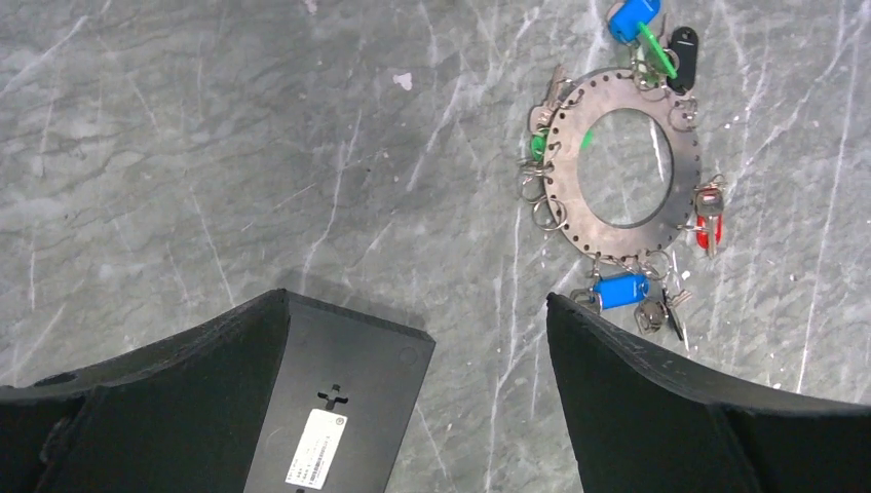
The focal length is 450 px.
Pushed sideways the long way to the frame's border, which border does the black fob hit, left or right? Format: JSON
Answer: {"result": "left"}
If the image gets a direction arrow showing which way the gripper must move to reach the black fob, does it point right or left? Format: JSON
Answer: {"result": "right"}
